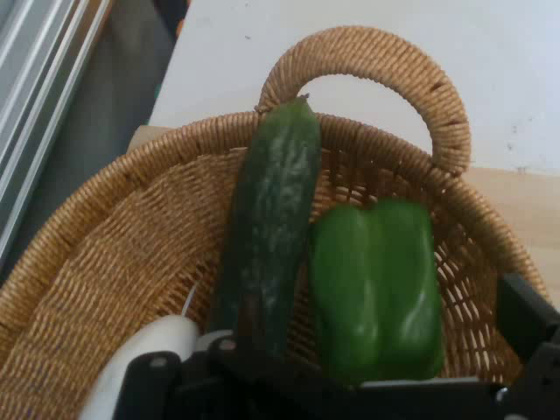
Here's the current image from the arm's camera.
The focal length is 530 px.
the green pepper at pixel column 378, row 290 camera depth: 24.3cm
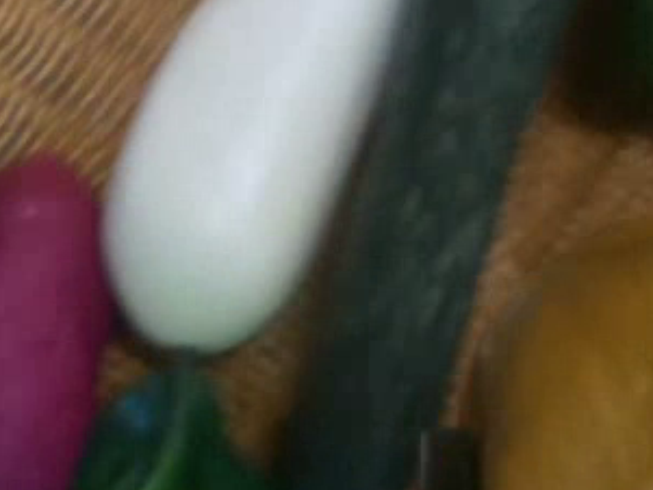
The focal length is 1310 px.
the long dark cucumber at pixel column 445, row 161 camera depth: 33.0cm
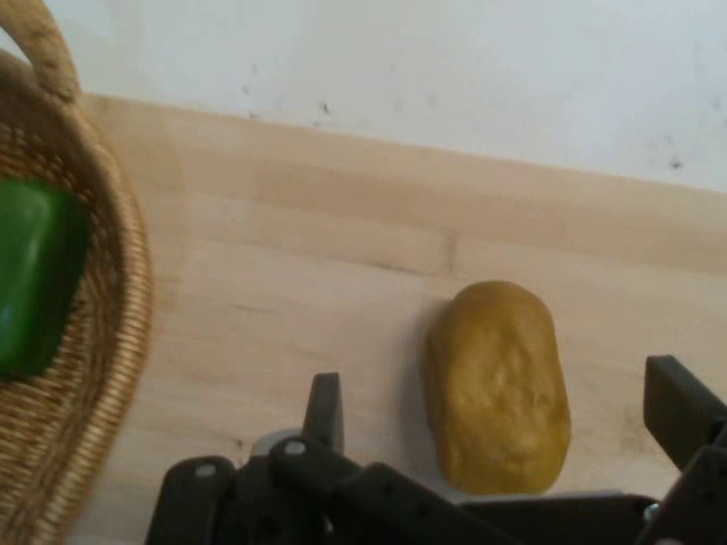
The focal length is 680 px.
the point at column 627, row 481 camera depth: 31.8cm
